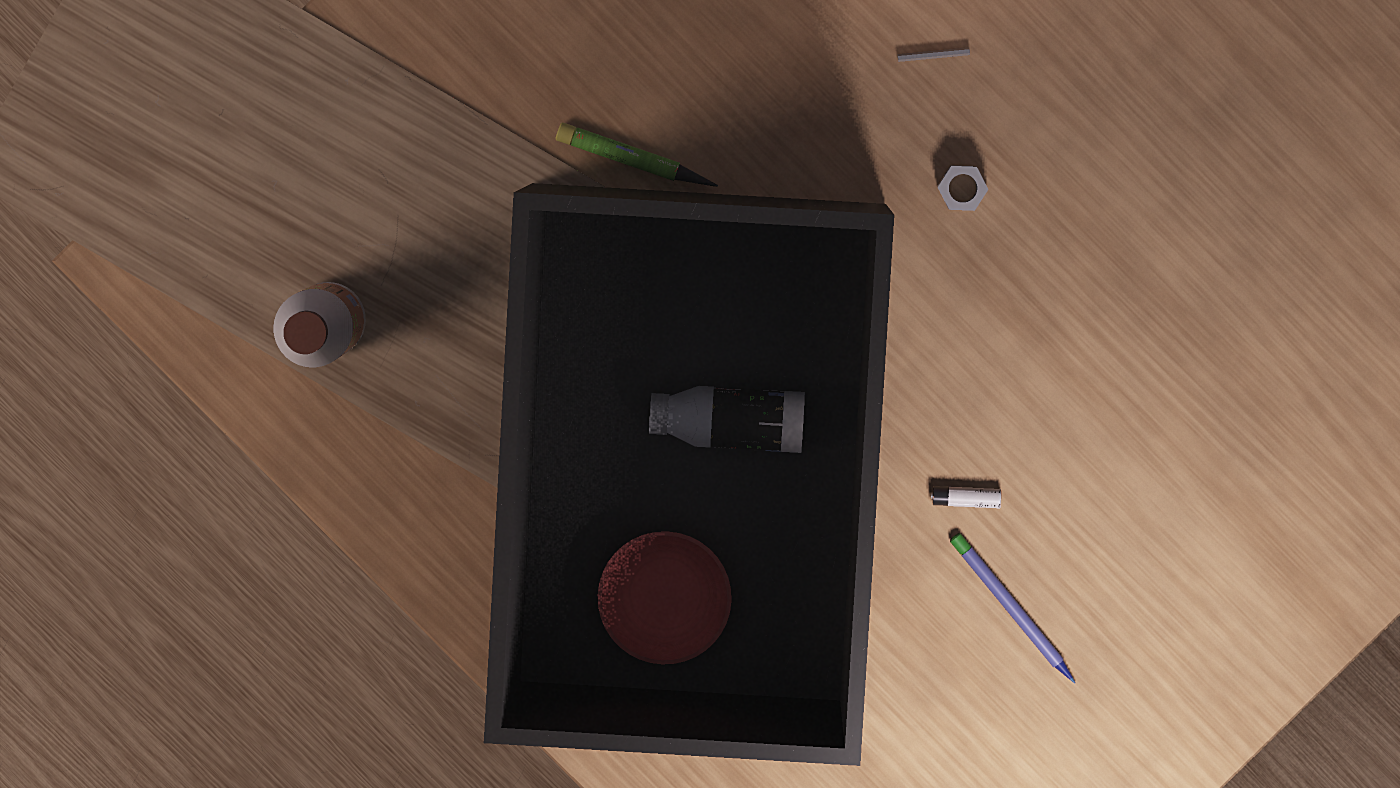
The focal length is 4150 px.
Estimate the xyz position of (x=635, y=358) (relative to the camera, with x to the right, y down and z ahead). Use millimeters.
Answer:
(-47, -26, 3053)

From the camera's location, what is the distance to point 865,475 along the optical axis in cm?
283.9

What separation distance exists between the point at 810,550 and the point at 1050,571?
0.585 feet

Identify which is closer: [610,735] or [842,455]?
[610,735]

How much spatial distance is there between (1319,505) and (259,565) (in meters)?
1.10

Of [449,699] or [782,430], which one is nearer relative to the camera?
[782,430]

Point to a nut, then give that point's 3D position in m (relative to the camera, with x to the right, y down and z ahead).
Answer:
[974,199], at (0.200, -0.142, 3.028)

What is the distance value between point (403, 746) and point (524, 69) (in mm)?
916

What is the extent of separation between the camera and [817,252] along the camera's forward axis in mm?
3044

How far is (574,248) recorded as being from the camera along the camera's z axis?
9.998 ft

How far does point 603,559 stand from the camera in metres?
3.06

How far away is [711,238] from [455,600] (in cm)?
32.9

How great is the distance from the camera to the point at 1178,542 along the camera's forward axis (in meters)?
3.06

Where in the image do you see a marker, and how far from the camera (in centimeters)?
(628,155), 303.3 centimeters

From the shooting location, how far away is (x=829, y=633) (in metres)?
3.07

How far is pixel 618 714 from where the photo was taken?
2945mm

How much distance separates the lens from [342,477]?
3070mm

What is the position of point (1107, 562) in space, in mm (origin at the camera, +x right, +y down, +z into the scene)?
(301, 124, 3064)

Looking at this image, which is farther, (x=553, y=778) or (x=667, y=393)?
(x=553, y=778)
